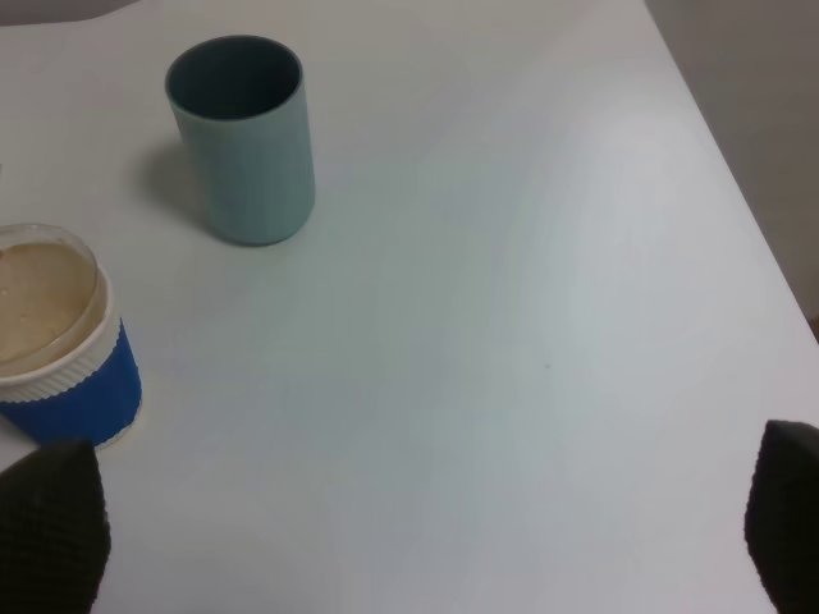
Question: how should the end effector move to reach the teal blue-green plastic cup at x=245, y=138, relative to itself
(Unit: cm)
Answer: 8.3 centimetres to the left, 0.8 centimetres up, 28.3 centimetres forward.

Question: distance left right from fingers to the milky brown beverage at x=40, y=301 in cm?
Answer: 15.8 centimetres to the left.

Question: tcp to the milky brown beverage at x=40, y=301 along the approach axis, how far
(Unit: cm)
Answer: Around 20.5 centimetres.

